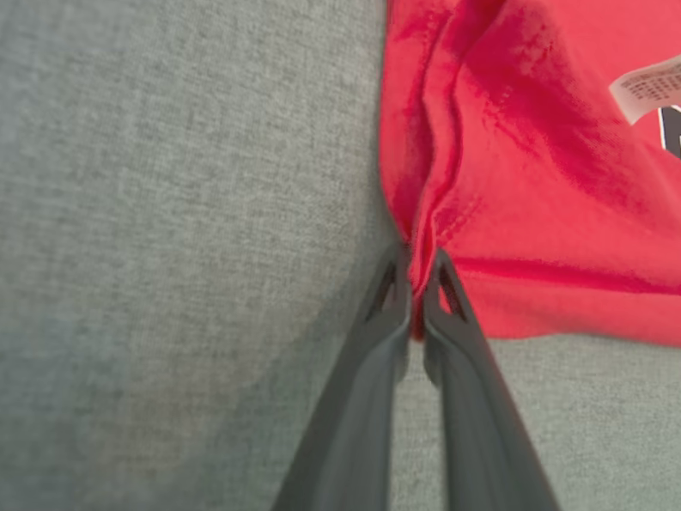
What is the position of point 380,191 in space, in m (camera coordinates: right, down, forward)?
(0.011, -0.017, 0.111)

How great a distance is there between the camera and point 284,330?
9.9 centimetres

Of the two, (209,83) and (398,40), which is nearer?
(209,83)

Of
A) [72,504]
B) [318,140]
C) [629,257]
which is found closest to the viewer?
[72,504]

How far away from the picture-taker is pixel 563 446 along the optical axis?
13.4 cm

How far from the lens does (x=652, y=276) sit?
0.15 m

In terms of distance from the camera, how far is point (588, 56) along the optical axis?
152mm

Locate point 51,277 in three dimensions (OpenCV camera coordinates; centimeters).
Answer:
(-5.2, 0.4, 8.4)

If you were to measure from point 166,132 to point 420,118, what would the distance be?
0.209ft

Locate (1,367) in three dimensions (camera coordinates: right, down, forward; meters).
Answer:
(-0.059, 0.019, 0.080)

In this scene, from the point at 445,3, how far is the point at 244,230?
0.09m

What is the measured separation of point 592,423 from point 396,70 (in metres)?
0.14

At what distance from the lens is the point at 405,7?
0.385 feet

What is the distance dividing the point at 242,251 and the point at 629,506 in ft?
0.57

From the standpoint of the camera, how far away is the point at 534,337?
131 mm

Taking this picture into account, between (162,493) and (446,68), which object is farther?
(446,68)

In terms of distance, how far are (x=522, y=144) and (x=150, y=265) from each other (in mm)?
111

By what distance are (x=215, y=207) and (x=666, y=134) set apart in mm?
203

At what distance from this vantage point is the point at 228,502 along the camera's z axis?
3.71 inches

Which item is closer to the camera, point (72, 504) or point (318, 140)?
point (72, 504)

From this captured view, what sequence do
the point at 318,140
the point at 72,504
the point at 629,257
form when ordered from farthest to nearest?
the point at 629,257, the point at 318,140, the point at 72,504

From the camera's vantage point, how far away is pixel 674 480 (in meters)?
0.16

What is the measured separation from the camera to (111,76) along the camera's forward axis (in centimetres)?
8.9
